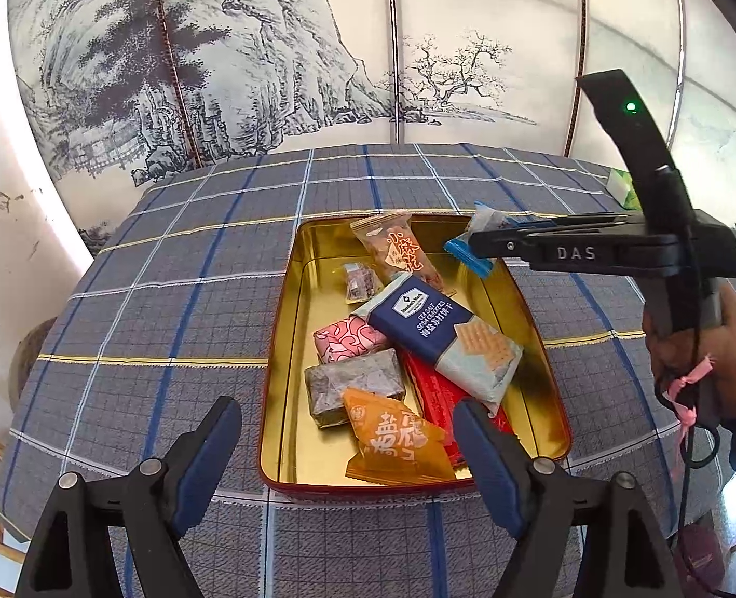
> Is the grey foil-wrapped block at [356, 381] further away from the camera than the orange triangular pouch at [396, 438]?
yes
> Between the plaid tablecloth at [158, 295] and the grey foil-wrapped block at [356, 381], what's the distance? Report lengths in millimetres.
255 mm
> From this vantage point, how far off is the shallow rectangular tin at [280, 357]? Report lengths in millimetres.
204 mm
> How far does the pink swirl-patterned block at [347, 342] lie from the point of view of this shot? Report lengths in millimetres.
221 mm
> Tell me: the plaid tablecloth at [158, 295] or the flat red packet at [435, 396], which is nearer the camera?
the flat red packet
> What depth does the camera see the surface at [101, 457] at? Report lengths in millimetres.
169 mm
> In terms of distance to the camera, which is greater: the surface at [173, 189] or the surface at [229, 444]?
the surface at [173, 189]
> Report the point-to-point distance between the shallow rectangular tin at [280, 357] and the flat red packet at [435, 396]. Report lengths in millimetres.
107 mm
